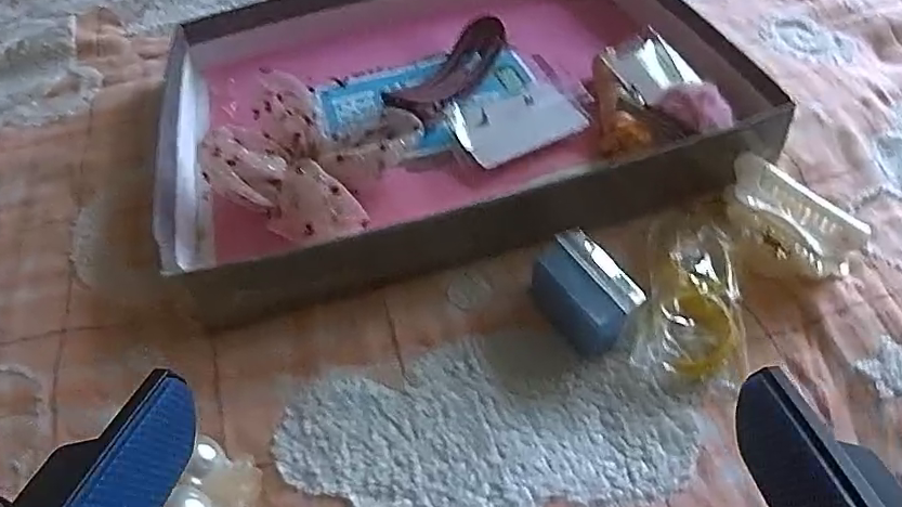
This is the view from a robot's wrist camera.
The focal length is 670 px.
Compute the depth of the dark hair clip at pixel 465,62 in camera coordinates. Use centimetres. 38.4
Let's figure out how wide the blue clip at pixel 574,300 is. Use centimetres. 5.0
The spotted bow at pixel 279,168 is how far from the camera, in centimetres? 30.2
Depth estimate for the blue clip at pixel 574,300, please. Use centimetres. 25.3
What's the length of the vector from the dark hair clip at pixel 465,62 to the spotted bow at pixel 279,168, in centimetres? 13.5
